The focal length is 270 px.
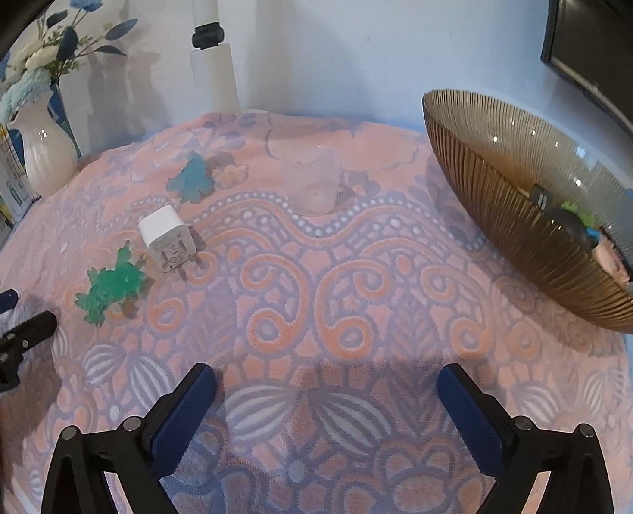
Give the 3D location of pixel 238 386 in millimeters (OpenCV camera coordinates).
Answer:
(-34, 55, 101)

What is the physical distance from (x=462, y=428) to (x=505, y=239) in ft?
0.294

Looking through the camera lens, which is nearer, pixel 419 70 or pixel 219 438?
pixel 219 438

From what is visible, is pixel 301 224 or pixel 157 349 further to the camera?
pixel 301 224

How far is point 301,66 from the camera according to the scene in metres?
0.282

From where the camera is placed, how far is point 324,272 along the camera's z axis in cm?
14.1

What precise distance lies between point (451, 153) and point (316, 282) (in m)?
0.099

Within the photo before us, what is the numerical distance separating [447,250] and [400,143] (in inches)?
5.45

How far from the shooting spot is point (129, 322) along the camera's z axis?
0.396 ft

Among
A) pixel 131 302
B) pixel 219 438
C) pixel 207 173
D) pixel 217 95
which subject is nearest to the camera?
pixel 219 438

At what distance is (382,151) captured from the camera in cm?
22.6

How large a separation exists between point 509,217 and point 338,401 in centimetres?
10.9

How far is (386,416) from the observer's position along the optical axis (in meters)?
0.091

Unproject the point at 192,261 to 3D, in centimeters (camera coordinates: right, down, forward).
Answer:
(-7.5, 0.1, 14.9)

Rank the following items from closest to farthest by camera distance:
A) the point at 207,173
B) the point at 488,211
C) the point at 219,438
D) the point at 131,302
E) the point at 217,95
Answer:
the point at 219,438, the point at 488,211, the point at 131,302, the point at 207,173, the point at 217,95

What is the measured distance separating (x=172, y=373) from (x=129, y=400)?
30mm

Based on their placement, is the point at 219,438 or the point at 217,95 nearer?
the point at 219,438

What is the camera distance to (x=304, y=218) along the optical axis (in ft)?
0.557

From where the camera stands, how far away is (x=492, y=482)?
6.3cm

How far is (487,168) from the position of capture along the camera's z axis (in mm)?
92

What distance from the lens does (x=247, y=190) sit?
193mm

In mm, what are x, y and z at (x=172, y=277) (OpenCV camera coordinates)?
(-85, 10, 141)

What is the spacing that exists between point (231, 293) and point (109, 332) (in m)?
0.082
